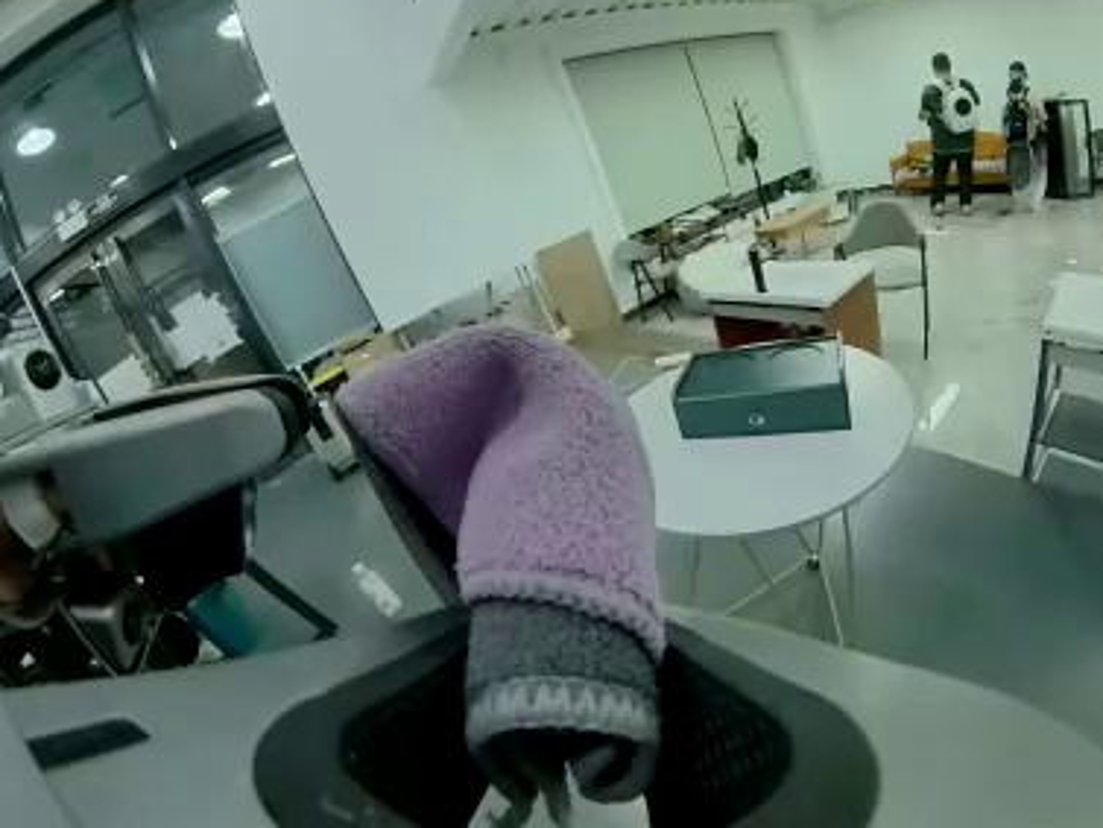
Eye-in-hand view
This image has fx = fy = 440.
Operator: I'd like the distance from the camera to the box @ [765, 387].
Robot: 58.3 cm.
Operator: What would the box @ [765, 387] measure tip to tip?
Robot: 24.2 cm.
